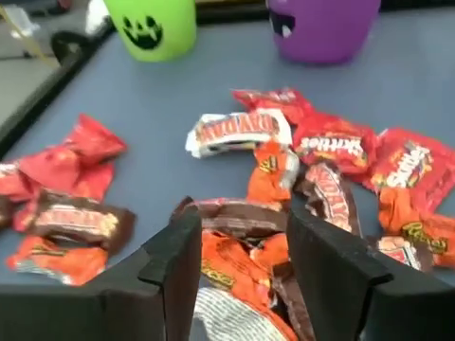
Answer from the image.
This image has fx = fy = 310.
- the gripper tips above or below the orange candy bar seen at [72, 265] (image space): above
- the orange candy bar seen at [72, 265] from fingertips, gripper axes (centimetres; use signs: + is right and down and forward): (-12, 8, 9)
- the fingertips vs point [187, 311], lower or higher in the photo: higher
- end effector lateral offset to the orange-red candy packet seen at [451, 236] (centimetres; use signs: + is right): 14
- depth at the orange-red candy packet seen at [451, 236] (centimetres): 19
